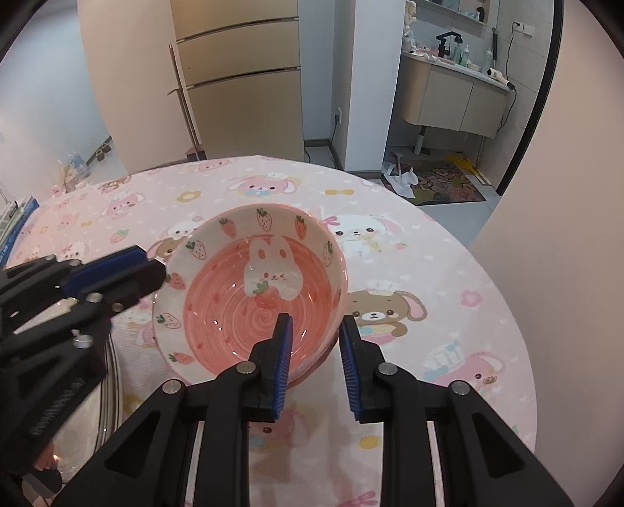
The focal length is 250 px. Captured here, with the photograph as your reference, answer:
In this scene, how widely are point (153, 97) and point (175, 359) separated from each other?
5.862 feet

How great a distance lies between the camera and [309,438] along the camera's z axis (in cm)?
14.0

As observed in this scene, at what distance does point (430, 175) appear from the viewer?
5.091 ft

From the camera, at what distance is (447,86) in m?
0.959

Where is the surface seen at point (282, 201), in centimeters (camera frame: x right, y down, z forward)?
(-3.5, -6.2, 28.8)

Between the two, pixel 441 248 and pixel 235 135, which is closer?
pixel 441 248

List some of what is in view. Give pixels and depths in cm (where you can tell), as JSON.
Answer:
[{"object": "pink bowl", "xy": [233, 311], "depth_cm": 17.4}, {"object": "pink cartoon tablecloth", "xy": [433, 271], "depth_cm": 22.6}, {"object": "glass dish", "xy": [109, 391]}]

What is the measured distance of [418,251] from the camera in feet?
0.793

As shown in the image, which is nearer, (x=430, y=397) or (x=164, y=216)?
(x=430, y=397)

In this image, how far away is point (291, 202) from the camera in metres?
0.286

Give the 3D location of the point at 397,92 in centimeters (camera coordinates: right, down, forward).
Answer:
(48.8, -92.7, 113.3)

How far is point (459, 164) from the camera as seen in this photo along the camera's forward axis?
1.693 metres

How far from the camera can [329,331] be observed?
4.37 inches

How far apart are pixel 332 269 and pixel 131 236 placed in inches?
10.97

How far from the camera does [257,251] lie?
0.181 meters

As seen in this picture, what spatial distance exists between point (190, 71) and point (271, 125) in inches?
19.35

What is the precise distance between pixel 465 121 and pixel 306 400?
166.2 cm

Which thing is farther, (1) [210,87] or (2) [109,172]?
(2) [109,172]
